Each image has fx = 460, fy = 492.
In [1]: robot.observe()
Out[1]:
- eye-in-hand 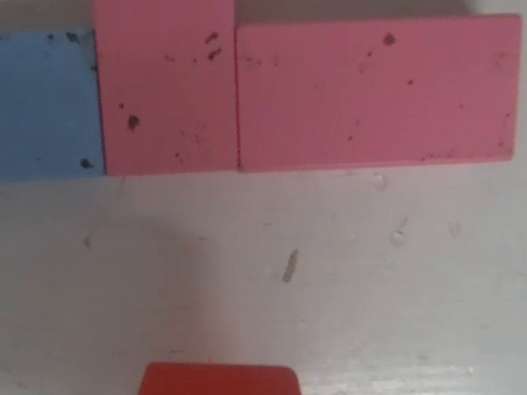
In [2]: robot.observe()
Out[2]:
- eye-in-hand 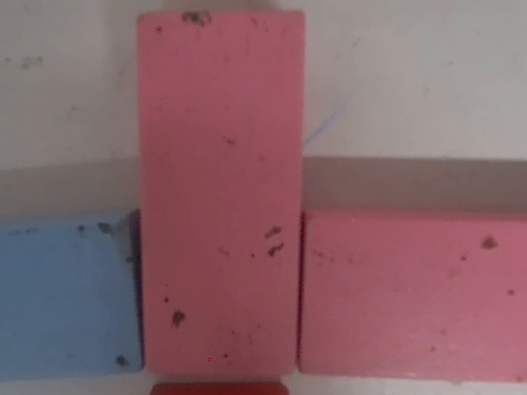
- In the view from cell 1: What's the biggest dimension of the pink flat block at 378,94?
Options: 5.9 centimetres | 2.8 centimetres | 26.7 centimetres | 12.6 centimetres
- 5.9 centimetres
